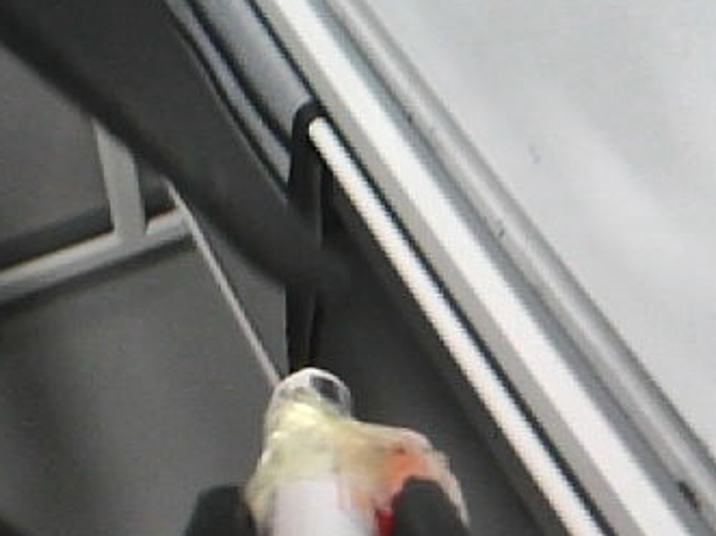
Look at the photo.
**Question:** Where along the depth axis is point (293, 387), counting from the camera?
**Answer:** Estimated at 0.167 m.

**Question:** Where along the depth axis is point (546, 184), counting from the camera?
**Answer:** Estimated at 0.330 m.

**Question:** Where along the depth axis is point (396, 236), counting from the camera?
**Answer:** Estimated at 0.470 m.

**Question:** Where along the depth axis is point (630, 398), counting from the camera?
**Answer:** Estimated at 0.324 m.

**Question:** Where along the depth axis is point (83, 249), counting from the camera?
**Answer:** Estimated at 1.246 m.

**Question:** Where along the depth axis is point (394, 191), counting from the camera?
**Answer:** Estimated at 0.433 m.

